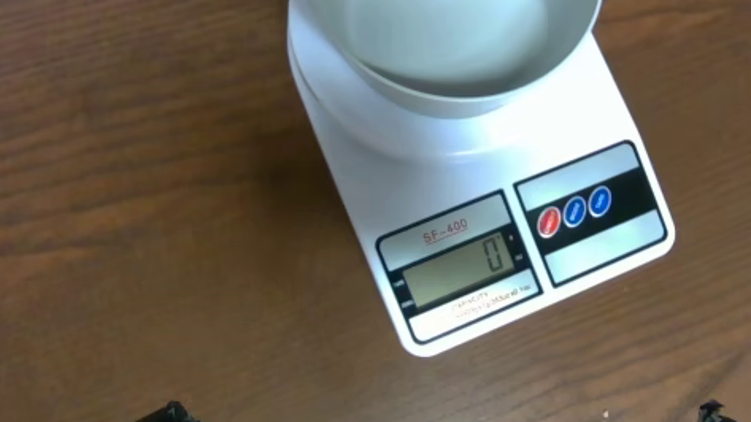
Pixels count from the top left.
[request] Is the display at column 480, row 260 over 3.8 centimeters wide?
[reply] No
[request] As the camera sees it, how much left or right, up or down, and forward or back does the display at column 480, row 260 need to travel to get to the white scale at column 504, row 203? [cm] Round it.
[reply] Right by 1 centimeter, up by 3 centimeters, forward by 0 centimeters
